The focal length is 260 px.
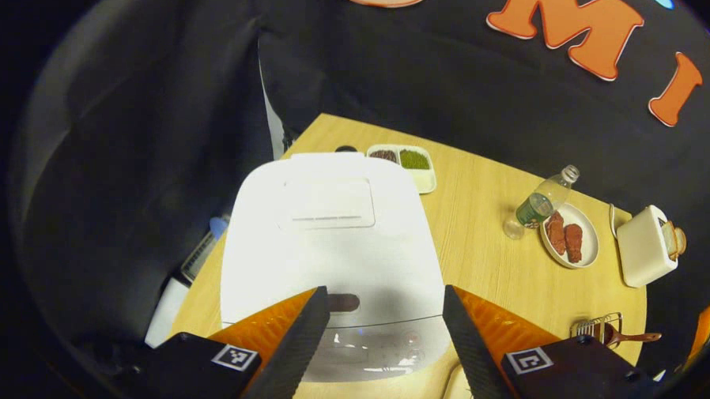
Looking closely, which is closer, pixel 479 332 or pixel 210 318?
pixel 479 332

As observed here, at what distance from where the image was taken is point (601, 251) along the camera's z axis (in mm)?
412

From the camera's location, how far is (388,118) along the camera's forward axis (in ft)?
2.432

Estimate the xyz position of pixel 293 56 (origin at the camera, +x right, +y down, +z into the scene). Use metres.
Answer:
(-0.222, -0.534, 0.702)

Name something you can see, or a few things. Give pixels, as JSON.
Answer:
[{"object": "closed cooker", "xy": [332, 246]}]

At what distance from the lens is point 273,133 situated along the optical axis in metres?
1.076

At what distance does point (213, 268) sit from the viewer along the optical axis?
0.404 m

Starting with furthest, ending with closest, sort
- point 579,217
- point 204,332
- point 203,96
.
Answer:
point 203,96, point 579,217, point 204,332

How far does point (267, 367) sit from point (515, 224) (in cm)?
50.0

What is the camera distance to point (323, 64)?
0.689 meters

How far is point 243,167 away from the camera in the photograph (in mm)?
1002

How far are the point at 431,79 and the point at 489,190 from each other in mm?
351

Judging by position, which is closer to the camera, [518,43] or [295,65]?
[518,43]

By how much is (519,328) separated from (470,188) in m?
0.501

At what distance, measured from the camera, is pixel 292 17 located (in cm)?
56.3

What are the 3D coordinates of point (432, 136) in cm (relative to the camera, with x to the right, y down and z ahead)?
(22.9, -21.8, 71.6)

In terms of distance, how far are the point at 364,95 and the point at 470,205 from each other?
0.484m

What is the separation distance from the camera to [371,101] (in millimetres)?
719
